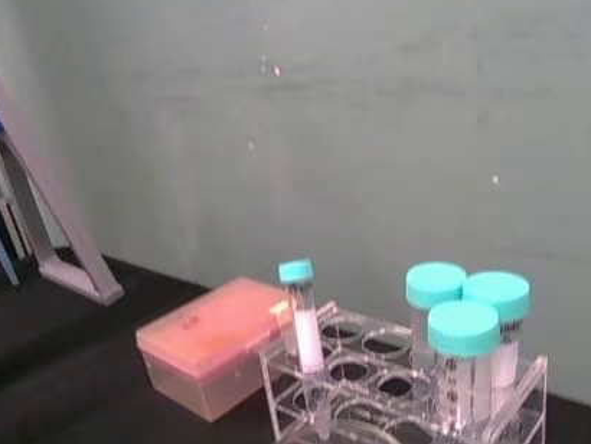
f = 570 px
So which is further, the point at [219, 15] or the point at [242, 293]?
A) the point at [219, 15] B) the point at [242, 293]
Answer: A) the point at [219, 15]
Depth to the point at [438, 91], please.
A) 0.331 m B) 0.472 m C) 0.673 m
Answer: C) 0.673 m
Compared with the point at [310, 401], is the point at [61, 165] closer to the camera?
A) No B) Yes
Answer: A) No
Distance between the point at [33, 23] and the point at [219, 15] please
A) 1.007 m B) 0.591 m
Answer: B) 0.591 m
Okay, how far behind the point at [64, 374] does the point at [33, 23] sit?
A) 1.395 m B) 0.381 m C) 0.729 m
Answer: C) 0.729 m
